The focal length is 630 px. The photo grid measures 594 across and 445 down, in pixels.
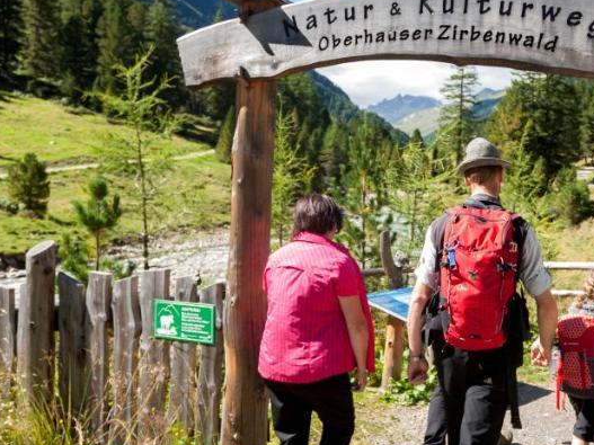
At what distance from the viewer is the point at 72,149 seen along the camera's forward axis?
202 feet

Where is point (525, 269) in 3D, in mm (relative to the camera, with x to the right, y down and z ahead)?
(1329, 276, 3495)

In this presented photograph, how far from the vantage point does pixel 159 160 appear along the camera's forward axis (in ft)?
51.0

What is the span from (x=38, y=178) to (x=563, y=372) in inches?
1691

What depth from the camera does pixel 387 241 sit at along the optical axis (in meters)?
9.23

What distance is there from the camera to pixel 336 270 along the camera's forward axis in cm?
391

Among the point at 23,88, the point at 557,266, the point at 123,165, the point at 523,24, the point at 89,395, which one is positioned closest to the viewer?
the point at 523,24

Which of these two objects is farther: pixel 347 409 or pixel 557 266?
pixel 557 266

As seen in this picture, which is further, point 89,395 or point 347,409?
point 89,395

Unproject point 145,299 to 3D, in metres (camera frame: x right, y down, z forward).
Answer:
(-1.10, 0.58, 5.28)

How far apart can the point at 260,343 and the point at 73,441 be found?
6.96 ft

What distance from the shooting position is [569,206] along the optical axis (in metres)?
32.6

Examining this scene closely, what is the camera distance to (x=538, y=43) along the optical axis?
3522 mm

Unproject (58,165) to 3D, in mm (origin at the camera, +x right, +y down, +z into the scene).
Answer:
(-18739, -4854, 57189)

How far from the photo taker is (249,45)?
4734 millimetres

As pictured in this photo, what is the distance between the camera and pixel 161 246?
43356mm

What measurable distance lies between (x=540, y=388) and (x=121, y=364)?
4.77m

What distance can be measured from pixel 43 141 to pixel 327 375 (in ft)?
208

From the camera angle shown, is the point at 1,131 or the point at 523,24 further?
the point at 1,131

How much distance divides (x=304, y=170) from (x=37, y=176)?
94.1 feet

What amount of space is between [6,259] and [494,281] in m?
35.3

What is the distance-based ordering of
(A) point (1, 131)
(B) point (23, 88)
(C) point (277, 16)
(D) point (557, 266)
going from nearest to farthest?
(C) point (277, 16) < (D) point (557, 266) < (A) point (1, 131) < (B) point (23, 88)

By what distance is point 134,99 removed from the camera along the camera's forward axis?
1462cm
